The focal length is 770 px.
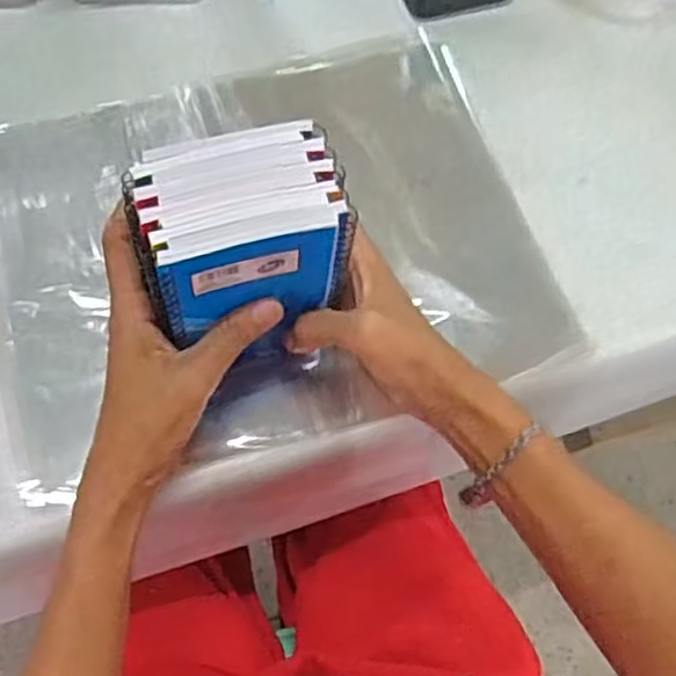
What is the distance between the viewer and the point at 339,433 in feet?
1.46

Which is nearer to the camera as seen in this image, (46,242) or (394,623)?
(46,242)

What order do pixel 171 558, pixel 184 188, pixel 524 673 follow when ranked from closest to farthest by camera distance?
pixel 184 188 → pixel 171 558 → pixel 524 673

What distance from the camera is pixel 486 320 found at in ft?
1.57

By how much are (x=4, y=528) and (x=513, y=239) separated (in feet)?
1.15

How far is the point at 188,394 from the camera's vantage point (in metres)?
0.38

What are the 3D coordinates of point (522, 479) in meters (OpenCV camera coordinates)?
(0.094, 0.075, 0.402)

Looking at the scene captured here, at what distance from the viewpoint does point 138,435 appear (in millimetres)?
371

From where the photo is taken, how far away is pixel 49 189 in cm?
47.9

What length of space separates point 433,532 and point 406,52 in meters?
0.36

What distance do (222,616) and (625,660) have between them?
32.9 centimetres

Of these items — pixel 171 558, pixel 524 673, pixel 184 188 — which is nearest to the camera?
pixel 184 188

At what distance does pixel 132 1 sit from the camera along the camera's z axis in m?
0.55

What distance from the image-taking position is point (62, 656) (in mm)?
336

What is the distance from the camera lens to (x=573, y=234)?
51.0cm

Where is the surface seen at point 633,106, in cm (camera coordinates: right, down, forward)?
(19.8, -15.5, 56.1)

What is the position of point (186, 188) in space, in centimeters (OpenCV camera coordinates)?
(-6.9, -6.5, 34.8)

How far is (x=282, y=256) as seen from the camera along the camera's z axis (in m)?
0.36

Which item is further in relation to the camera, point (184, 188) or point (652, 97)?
point (652, 97)

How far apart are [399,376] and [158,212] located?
0.472 ft

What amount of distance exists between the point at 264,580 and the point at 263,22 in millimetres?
584

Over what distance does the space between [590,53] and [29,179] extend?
38.9cm
